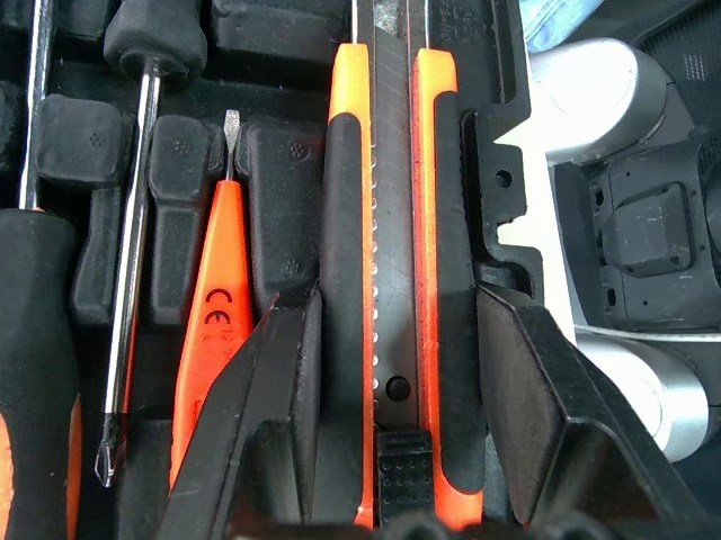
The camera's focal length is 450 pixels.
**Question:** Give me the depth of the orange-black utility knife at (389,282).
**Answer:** 108 mm

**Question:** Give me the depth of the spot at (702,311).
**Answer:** 277 mm

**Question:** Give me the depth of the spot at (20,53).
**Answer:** 105 mm

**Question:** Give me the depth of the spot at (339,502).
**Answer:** 91 mm

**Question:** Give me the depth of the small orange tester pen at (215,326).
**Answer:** 96 mm

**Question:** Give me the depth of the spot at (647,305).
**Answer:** 309 mm

